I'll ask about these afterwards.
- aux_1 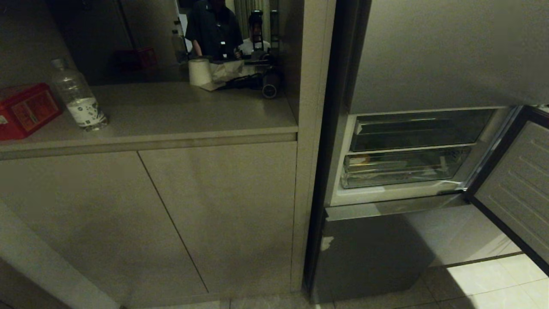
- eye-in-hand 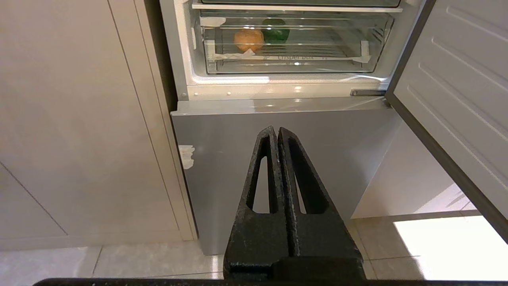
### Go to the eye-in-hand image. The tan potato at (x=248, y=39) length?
7.3 centimeters

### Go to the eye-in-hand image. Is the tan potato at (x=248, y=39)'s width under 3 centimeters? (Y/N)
N

